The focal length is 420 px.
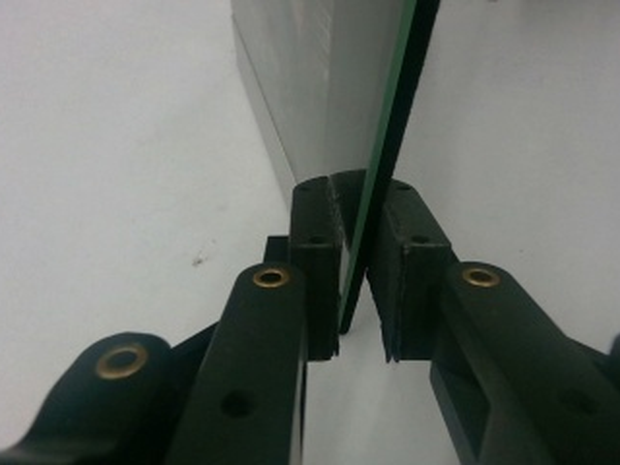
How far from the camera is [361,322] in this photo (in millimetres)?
144

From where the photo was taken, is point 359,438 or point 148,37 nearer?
point 359,438

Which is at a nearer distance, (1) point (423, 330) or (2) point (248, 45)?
(1) point (423, 330)

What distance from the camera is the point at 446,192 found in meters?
0.163

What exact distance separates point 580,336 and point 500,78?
0.117 m

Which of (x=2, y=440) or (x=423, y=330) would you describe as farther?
(x=2, y=440)

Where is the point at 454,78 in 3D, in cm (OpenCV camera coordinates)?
(6.7, -7.1, 19.1)

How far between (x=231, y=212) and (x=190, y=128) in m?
0.059

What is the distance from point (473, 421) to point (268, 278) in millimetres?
43

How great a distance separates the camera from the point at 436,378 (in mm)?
83

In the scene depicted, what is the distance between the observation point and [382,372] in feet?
0.442

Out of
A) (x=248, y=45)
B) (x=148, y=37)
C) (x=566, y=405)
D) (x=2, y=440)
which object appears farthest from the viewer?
(x=148, y=37)

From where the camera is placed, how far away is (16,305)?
6.99 inches

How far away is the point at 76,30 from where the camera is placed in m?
0.280

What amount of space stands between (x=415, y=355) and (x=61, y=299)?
0.500ft

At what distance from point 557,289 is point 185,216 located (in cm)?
14.6

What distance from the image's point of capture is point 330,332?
0.286ft

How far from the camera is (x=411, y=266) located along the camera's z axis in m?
0.080

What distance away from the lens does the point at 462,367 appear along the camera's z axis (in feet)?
0.238

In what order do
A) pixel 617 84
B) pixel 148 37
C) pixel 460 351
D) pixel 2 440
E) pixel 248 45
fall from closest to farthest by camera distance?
pixel 460 351 < pixel 2 440 < pixel 617 84 < pixel 248 45 < pixel 148 37

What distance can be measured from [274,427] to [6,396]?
6.21 inches

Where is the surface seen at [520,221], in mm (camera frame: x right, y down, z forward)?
(77, -4, 150)

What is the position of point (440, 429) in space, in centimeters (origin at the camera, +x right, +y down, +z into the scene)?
(3.9, 5.9, 12.3)
